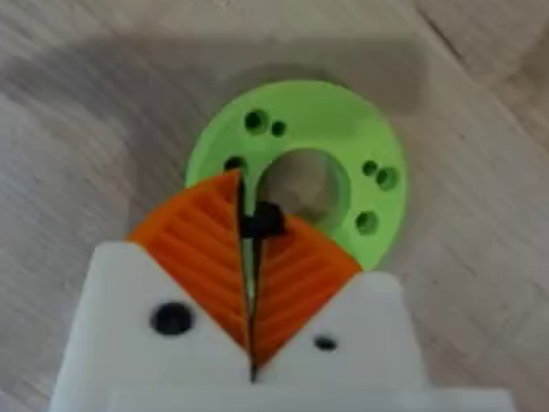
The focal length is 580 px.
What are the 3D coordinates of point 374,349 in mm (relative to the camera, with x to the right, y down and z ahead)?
(23, 33, 138)

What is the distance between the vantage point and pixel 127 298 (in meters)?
0.144

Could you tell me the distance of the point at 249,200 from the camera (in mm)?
217

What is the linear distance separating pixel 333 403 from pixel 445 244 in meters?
0.165

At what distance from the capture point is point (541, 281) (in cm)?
27.9

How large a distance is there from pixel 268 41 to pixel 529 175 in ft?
0.436

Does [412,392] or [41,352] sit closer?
[412,392]

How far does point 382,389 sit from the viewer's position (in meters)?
0.120

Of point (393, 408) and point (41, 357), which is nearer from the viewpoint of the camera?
point (393, 408)

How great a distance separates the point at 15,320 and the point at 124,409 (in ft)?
0.454

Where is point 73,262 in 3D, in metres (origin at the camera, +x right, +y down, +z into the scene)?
(-0.080, 0.022, 0.226)

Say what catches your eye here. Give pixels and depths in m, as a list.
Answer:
- green disc [299,183]: 0.237 m

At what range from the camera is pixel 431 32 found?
0.241 metres

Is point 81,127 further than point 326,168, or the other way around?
point 326,168

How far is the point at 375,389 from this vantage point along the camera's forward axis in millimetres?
120

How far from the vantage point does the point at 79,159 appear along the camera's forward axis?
21.8 centimetres

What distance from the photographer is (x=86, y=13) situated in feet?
0.681

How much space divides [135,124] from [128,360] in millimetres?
117
